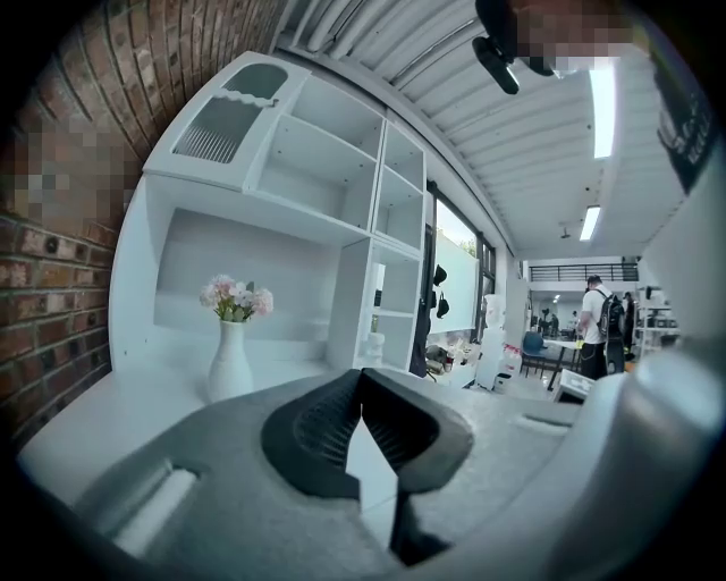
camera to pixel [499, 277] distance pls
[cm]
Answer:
314.0
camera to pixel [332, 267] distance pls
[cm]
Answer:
82.7
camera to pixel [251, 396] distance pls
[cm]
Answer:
6.6
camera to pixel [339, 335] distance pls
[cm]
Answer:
62.8
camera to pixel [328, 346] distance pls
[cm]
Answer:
69.4
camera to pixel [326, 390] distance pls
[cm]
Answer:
7.9
